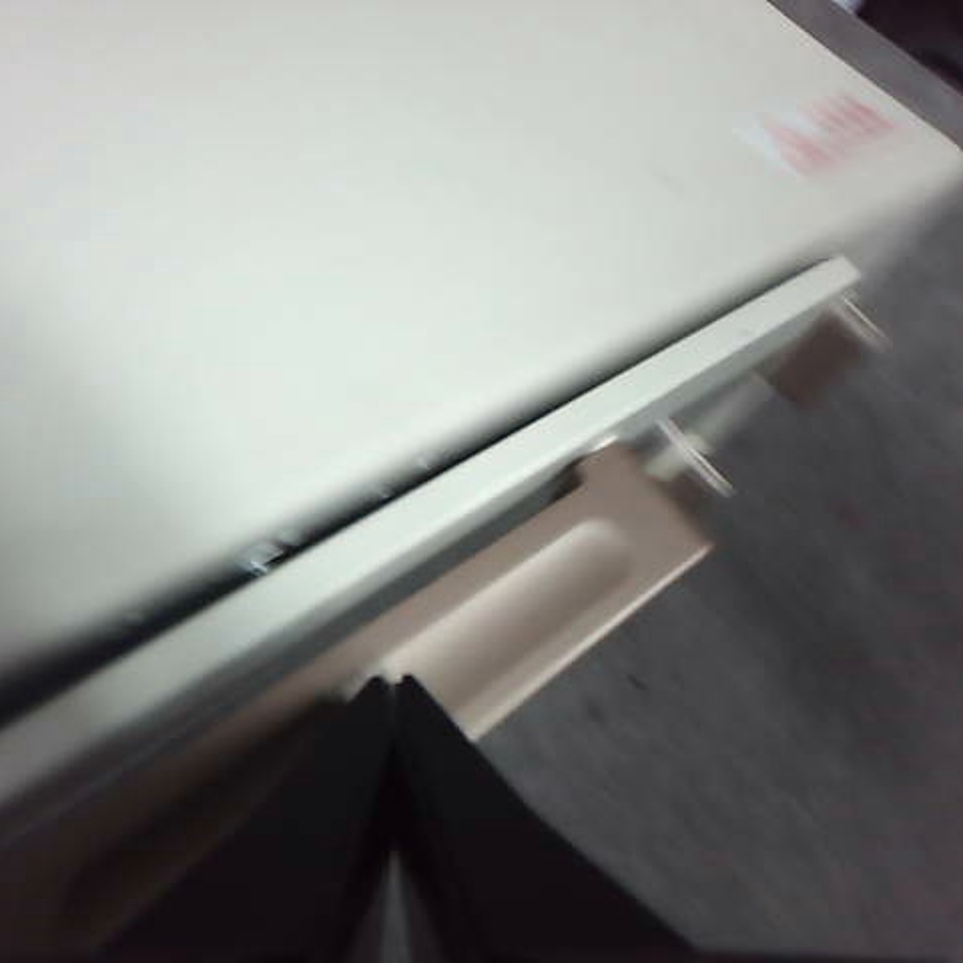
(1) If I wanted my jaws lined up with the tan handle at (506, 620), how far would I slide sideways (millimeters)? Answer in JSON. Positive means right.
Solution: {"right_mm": 16}
